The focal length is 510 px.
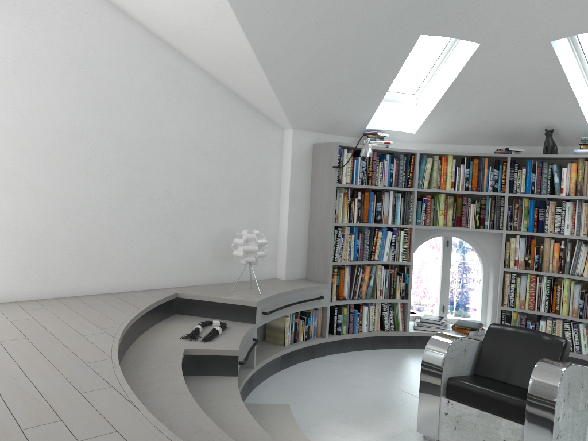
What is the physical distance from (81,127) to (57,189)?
491 mm

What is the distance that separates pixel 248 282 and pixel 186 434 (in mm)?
2634

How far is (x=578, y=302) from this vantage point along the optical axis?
483cm

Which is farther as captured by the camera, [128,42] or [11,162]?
[128,42]

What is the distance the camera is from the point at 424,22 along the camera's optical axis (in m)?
4.10

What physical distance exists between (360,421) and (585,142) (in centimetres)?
338

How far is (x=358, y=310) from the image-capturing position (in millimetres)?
5189

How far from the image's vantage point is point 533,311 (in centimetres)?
503

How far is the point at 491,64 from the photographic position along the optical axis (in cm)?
456

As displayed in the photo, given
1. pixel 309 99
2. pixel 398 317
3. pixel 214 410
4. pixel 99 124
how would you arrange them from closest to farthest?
pixel 214 410, pixel 99 124, pixel 309 99, pixel 398 317

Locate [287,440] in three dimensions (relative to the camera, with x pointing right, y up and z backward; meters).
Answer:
(-0.03, -1.31, -2.85)

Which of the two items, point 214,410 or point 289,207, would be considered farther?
point 289,207

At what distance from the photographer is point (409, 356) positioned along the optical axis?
5.01 m

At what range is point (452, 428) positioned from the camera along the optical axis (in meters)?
3.16

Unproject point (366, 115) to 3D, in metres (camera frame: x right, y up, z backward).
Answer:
(0.72, 0.89, -5.08)

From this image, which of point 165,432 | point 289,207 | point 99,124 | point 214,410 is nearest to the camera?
point 165,432

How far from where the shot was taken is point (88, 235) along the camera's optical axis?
385 centimetres

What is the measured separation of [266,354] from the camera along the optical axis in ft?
14.2

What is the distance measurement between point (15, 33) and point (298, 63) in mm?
2022

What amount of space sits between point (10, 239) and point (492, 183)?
4374mm

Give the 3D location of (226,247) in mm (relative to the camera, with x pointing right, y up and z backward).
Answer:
(-618, -384, -4659)

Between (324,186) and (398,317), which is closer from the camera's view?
(324,186)

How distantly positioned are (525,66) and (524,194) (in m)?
1.28
